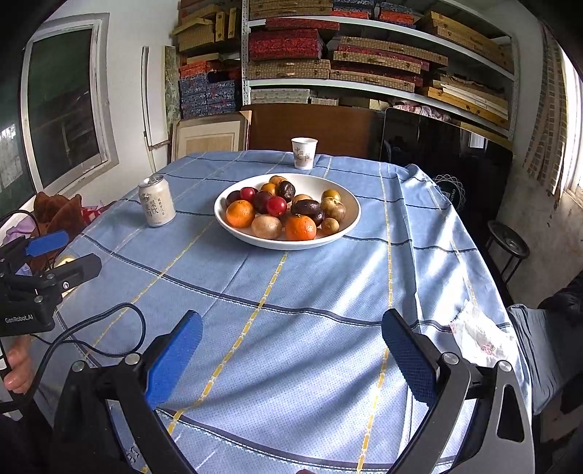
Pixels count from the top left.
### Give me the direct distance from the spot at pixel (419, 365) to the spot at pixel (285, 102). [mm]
1549 millimeters.

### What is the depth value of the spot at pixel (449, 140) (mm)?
987 millimeters.

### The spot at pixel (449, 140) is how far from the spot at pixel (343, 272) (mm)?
1295 millimeters.

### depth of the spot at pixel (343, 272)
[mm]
301 millimeters.

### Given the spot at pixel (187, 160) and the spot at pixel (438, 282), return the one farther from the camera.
The spot at pixel (187, 160).

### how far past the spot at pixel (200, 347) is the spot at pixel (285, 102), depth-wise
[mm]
1041 millimeters.

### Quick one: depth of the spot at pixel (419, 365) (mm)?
68 millimeters.

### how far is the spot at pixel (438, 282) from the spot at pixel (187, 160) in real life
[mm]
811 millimeters.

